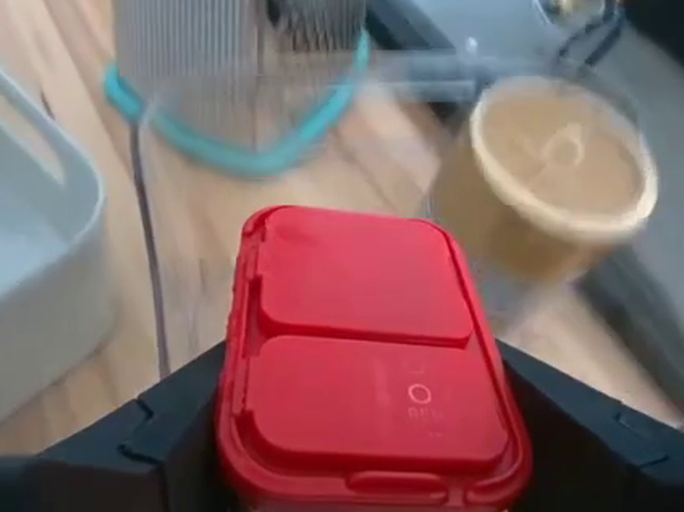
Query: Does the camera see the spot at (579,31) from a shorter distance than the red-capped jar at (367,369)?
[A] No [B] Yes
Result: A
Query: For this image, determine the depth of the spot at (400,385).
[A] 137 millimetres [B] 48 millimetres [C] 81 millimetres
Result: C
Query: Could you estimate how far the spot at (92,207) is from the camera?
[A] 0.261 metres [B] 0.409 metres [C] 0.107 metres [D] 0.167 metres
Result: D
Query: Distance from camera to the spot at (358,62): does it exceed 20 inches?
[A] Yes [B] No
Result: B
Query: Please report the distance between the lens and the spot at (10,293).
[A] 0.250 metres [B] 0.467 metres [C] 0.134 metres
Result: C
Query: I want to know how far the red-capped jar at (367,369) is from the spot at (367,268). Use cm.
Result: 2.2 centimetres
